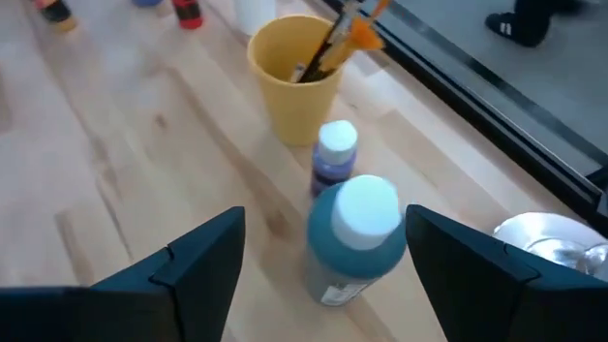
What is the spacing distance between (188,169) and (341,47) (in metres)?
0.198

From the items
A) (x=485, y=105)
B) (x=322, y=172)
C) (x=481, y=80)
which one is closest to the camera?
(x=322, y=172)

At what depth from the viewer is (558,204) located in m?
0.303

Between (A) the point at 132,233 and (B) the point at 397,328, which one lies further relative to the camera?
(A) the point at 132,233

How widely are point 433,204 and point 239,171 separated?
19.2 cm

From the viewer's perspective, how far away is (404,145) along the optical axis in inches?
13.16

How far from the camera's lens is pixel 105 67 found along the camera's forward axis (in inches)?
14.99

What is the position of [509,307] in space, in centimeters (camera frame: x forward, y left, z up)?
(6.2, -4.1, -2.7)

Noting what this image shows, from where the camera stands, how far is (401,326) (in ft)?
0.828

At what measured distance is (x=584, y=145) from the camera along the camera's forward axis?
135.6 cm

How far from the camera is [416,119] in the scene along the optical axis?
1.151 feet

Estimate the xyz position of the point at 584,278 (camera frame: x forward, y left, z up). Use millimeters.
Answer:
(61, -54, -21)

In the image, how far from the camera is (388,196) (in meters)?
0.130

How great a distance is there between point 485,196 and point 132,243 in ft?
1.099

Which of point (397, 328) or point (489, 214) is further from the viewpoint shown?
point (489, 214)

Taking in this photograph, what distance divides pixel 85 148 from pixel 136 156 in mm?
57

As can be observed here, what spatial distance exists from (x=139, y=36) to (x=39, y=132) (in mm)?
169

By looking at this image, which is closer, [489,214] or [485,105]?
[489,214]

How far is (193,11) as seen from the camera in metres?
0.398

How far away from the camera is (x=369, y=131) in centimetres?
34.3

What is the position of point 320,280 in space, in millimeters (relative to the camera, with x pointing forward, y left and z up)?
(187, -10, -65)

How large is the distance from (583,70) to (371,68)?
1.813 metres

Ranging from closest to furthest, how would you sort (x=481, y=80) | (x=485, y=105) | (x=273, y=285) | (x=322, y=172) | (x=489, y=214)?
(x=322, y=172) < (x=273, y=285) < (x=489, y=214) < (x=485, y=105) < (x=481, y=80)
